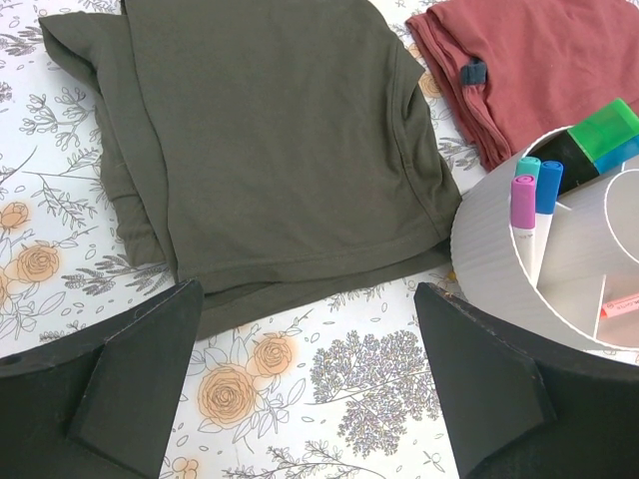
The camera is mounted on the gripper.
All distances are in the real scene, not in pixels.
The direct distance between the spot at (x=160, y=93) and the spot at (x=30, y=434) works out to 262 millimetres.
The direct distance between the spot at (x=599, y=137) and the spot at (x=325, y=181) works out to 178 millimetres.
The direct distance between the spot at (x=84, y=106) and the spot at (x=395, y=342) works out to 304 millimetres.
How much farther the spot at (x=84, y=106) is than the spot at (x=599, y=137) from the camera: 58 millimetres.
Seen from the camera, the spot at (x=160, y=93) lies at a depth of 276 millimetres.
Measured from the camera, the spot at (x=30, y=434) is 61 millimetres away.
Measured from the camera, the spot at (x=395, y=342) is 300 millimetres away.
